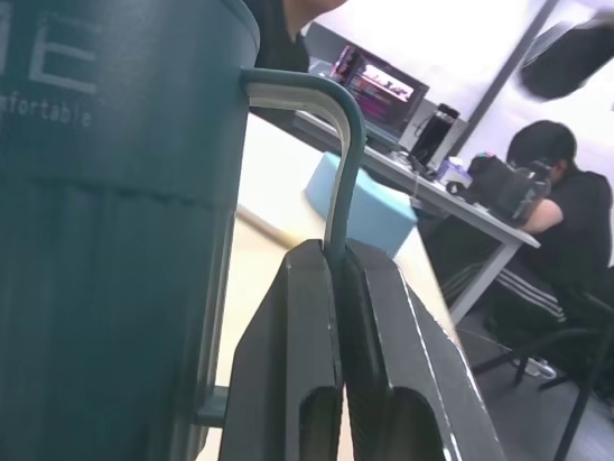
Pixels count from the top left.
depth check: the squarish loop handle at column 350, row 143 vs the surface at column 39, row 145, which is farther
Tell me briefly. Looks like the squarish loop handle at column 350, row 143.
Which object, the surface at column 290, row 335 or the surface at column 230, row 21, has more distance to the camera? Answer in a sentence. The surface at column 230, row 21 is the more distant one.
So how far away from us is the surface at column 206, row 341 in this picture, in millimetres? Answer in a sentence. The depth is 89mm.
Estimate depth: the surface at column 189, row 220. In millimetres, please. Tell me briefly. About 81mm.
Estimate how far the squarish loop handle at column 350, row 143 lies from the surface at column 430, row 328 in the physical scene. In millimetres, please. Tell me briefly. Somewhere around 42mm.
